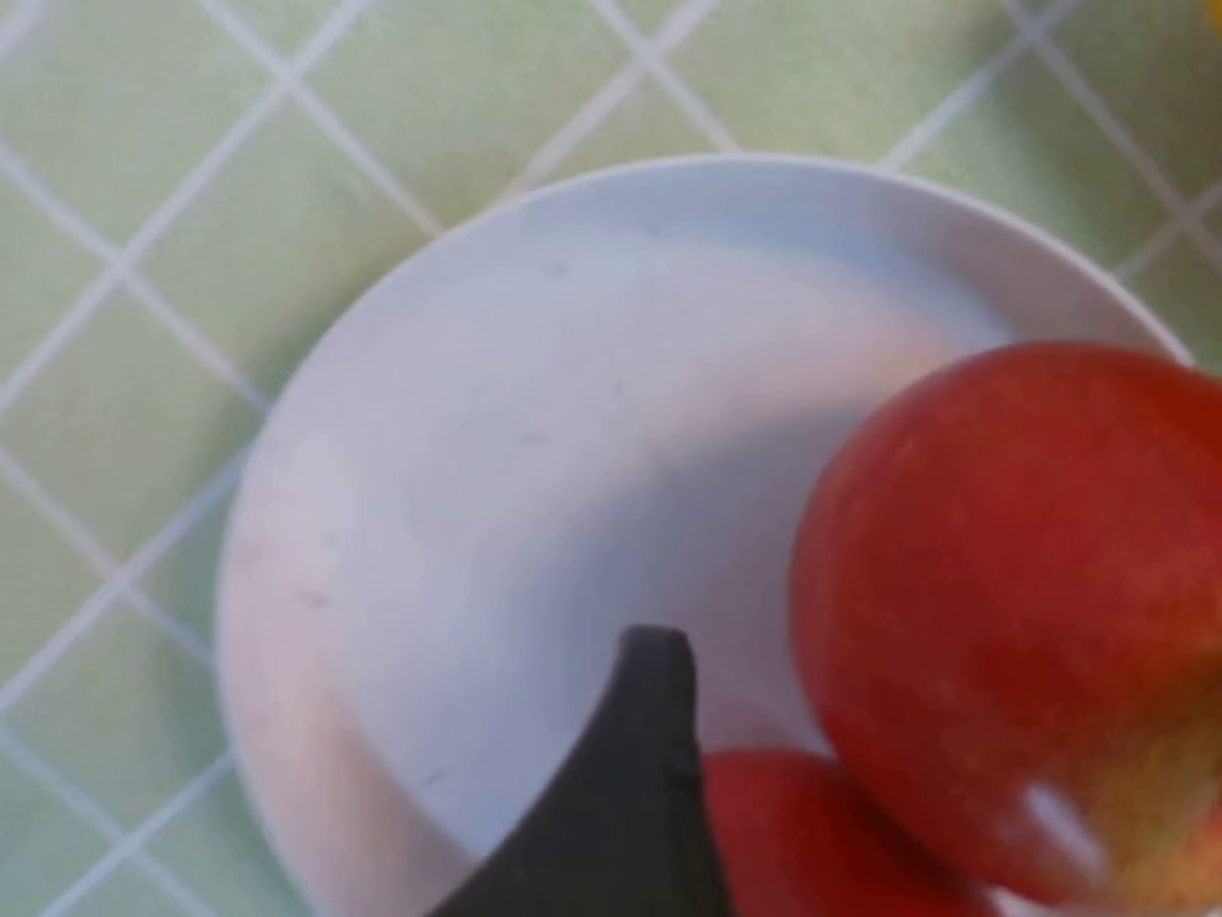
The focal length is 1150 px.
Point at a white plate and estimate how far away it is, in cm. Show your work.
Location: (562, 438)
Opposite edges: (222, 662), (1116, 284)
Apparent span = √((1116 - 222)² + (662 - 284)²) = 971 px
Real span ≈ 16.8 cm
Depth = focal length · real span / apparent span = 1150 · 16.8 / 971 = 19.9 cm
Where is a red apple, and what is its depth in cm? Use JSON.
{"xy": [808, 849], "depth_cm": 16.3}
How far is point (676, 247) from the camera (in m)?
0.20
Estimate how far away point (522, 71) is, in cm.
20.0
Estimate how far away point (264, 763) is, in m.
0.22
